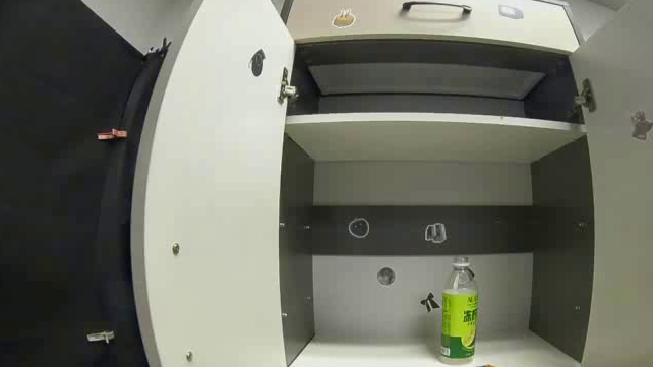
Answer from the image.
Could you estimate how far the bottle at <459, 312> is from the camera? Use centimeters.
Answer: 46.8 cm.
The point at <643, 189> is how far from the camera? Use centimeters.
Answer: 25.0 cm.
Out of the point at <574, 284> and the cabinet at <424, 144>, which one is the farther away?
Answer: The cabinet at <424, 144>.
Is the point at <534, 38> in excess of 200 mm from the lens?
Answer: Yes.
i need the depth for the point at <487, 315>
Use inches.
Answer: 23.4 in.
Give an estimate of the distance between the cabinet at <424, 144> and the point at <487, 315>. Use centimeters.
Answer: 44.6 cm.
